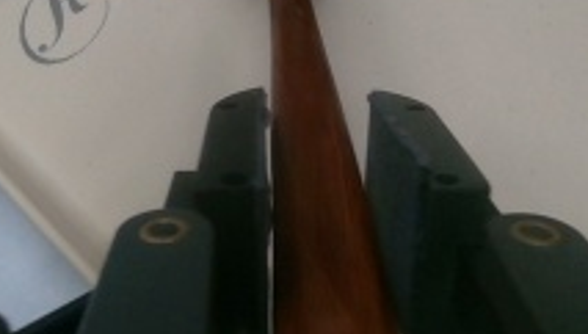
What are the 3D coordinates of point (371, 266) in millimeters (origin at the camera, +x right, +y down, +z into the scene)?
(12, 15, 93)

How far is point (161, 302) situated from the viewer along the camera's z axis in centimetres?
6.3

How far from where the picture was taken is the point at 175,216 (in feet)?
0.257

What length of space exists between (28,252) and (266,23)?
88mm

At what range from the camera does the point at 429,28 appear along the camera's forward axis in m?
0.155

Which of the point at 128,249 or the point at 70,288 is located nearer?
the point at 128,249

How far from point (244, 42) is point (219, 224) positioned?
0.091 m

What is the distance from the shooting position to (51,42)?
0.176 metres

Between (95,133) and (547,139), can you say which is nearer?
(547,139)

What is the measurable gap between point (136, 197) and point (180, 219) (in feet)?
0.259

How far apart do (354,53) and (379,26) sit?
0.033 ft

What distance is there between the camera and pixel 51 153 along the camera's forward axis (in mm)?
162

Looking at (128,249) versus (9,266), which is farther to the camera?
(9,266)

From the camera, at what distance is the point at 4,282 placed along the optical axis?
0.153 m

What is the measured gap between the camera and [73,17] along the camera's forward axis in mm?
178

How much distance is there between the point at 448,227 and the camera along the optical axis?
0.265 feet

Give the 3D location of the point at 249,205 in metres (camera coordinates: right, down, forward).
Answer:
(-0.006, 0.005, 0.082)

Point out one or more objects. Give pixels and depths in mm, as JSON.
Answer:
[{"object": "spoon", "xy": [307, 117], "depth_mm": 110}, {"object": "tray", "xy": [586, 34], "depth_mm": 146}]
